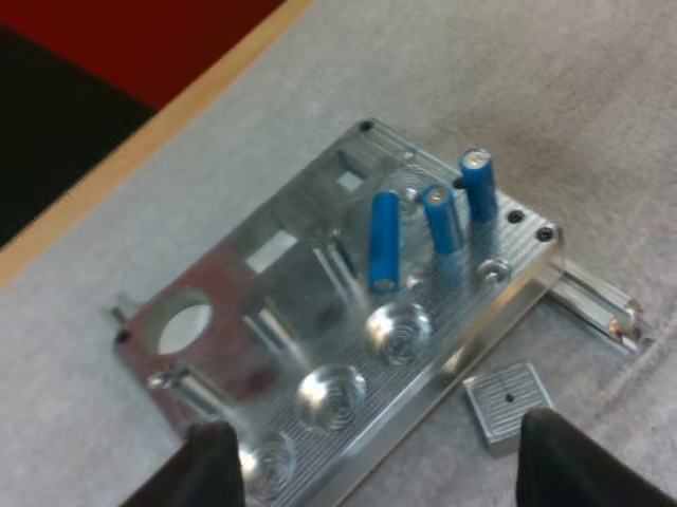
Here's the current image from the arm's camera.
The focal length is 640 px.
Printed on a clear overhead transparency and flipped over, which side of the cylinders near [383, 241] would the fixture show up on, left or right?

right

Which appears later when sweeping across the photo from right to left, the fixture or the cylinders near [383, 241]?

the fixture

Which of the cylinders near [383, 241] or the fixture has the larger y coordinate if y increases downward in the image?

the fixture

Which of the fixture or the cylinders near [383, 241] would a wiper moving upward from the image's bottom border reach sooner?

the fixture

